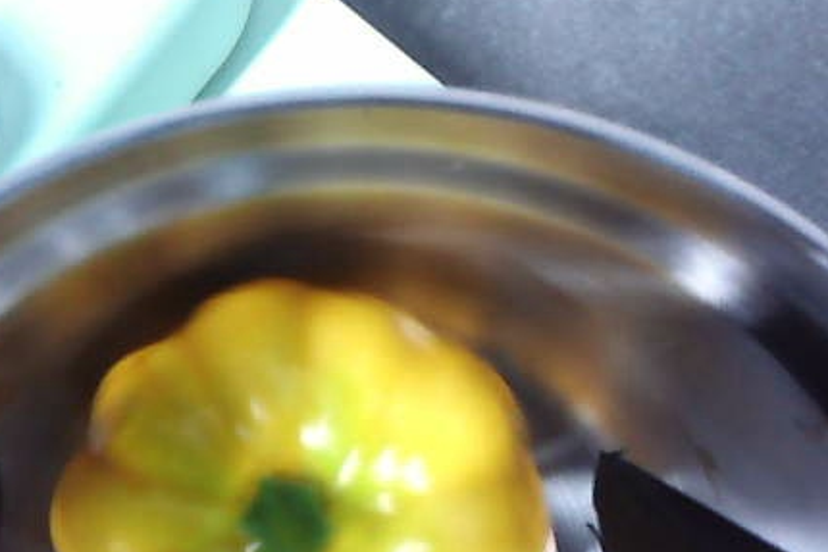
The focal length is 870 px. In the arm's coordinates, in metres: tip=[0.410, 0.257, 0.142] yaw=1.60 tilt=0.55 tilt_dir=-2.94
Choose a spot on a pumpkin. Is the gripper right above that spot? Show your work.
Pumpkin: at (301, 518)
Where the gripper would land: (303, 486)
Gap right in the picture: about 0.000 m
Gap up in the picture: about -0.004 m
Picture right, in the arm's axes = (cos(yaw), sin(yaw)) = (cos(1.60), sin(1.60)) = (-0.029, 1.000)
Picture up, in the arm's axes = (-sin(yaw), cos(yaw)) = (-1.000, -0.029)
Move = gap right * picture right + gap up * picture up = 0.000 * (-0.029, 1.000) + (-0.004) * (-1.000, -0.029) = (0.004, 0.000) m
Goal = tip + move = (0.410, 0.257) + (0.004, 0.000) = (0.414, 0.257) m
Distance to move = sqrt(0.004^2 + 0.000^2) = 0.004 m
Lined up (within 0.02 m)? 0.004 < 0.02, so yes
